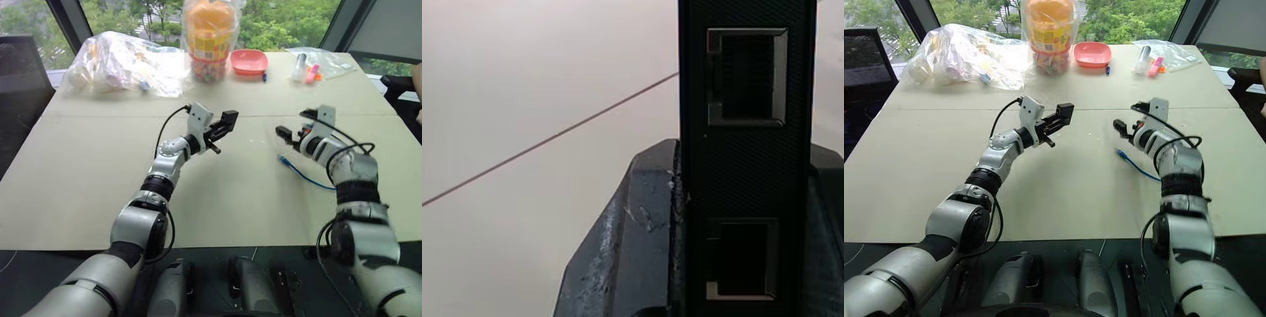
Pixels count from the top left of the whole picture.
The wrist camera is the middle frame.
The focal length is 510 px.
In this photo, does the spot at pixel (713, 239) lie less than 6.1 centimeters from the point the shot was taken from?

nope

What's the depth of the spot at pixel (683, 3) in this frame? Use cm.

around 7.4 centimeters

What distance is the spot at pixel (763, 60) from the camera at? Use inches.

around 2.9 inches

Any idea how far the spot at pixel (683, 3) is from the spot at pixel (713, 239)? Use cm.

around 3.6 centimeters

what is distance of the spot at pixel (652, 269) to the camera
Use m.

around 0.063 meters

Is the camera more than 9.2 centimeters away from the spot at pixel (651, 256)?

nope

